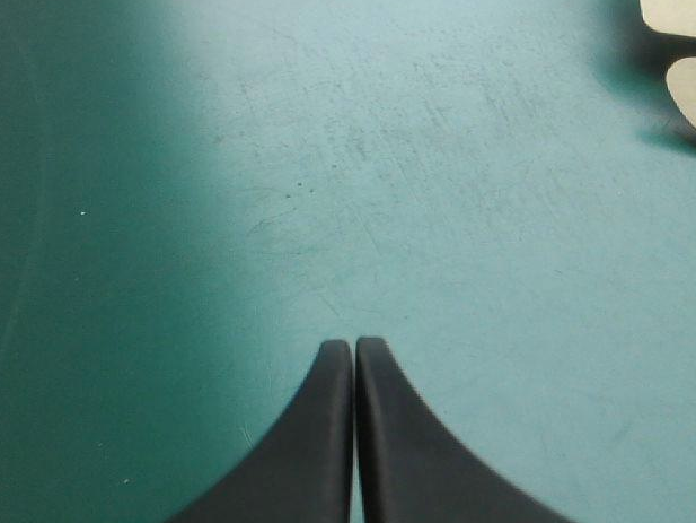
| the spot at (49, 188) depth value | 37.8 cm |
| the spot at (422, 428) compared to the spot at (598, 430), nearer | the spot at (422, 428) |
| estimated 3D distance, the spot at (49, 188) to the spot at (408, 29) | 32.0 cm |
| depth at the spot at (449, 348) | 31.6 cm |
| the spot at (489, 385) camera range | 30.4 cm |
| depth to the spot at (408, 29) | 48.9 cm |
